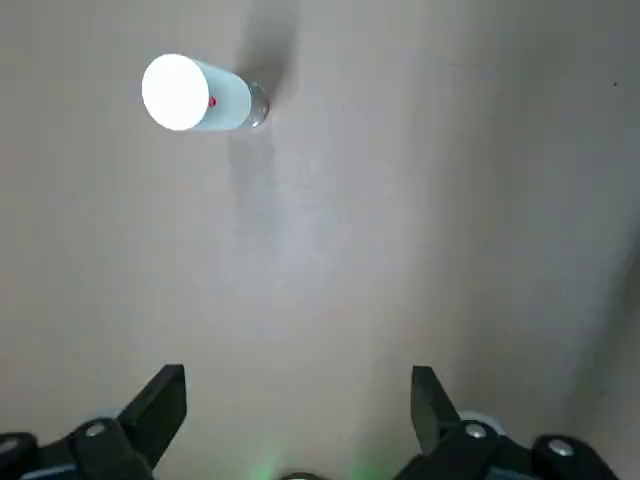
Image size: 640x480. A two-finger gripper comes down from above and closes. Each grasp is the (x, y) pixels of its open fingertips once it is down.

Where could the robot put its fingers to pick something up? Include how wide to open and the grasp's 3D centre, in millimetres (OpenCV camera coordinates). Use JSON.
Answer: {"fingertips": [[189, 141], [196, 48]], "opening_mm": 80, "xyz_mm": [-116, -134, 346]}

